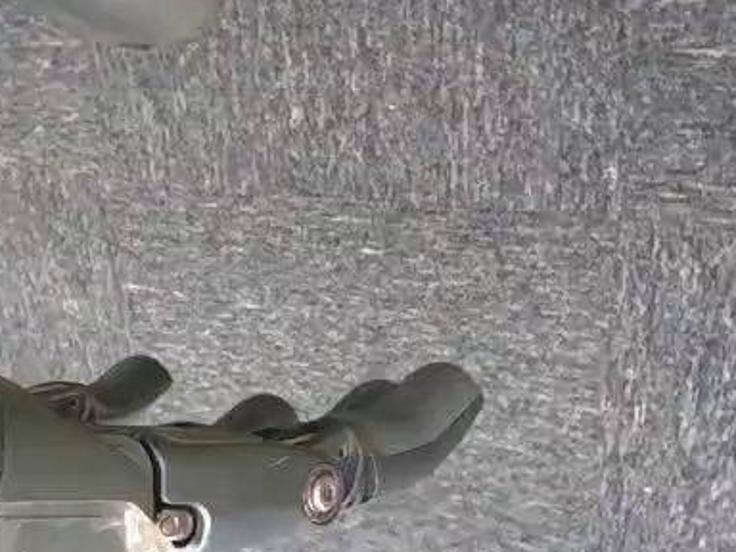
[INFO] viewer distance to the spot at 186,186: 32 inches
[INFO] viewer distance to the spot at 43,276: 37 inches
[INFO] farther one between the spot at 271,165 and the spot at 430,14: the spot at 271,165
